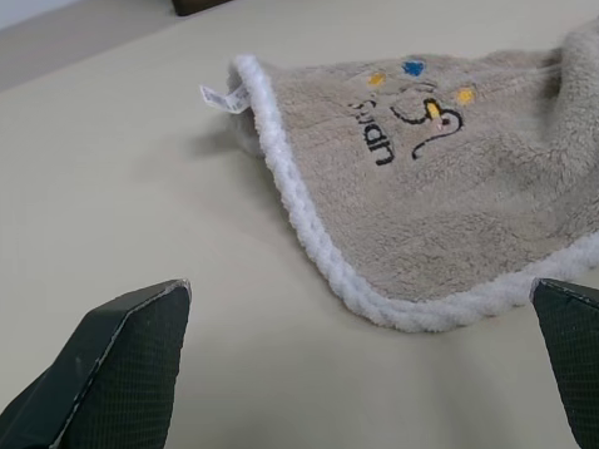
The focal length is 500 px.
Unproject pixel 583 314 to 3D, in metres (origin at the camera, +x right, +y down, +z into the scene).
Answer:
(0.048, 0.015, 0.081)

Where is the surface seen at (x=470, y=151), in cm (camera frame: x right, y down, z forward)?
(7.1, -3.0, 20.4)

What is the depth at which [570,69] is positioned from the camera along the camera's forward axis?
0.202 metres

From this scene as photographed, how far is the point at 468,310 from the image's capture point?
0.148m

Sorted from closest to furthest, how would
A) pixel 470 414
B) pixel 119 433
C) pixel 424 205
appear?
1. pixel 119 433
2. pixel 470 414
3. pixel 424 205

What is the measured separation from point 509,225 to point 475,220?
1.2 cm

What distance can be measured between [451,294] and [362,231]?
1.78 inches

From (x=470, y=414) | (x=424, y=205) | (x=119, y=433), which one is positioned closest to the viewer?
(x=119, y=433)

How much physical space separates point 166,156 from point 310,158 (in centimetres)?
8.7

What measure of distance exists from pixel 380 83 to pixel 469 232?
0.100 m

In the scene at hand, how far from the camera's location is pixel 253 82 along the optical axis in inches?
9.04

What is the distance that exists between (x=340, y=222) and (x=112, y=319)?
0.424ft

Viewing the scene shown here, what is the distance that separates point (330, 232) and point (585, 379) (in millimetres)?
119

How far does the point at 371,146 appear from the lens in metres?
0.217

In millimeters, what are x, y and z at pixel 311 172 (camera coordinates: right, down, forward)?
(5, -22, 214)

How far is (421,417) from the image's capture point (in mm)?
129

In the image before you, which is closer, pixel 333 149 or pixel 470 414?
pixel 470 414

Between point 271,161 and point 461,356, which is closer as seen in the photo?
point 461,356

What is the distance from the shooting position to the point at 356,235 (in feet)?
0.612

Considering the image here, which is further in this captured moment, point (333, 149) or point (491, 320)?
point (333, 149)

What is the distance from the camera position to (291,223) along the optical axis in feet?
0.663

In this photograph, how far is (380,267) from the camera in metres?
0.171

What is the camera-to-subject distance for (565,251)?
0.155 metres
